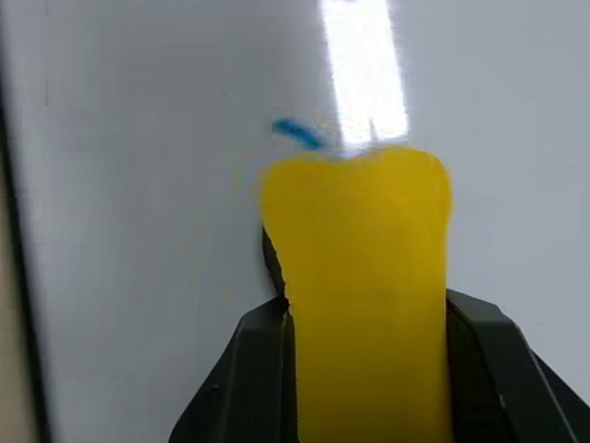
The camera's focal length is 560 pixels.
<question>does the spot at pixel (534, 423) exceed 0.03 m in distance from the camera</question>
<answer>Yes.</answer>
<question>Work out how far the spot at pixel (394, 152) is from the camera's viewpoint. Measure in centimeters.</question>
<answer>9.6 cm.</answer>
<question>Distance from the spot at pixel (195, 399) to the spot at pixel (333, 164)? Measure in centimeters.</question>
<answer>4.3 cm.</answer>
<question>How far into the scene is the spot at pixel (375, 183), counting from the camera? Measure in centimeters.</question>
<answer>9.1 cm.</answer>
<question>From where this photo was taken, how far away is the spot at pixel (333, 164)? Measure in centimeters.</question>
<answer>9.4 cm.</answer>
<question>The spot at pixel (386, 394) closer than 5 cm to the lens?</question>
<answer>No.</answer>
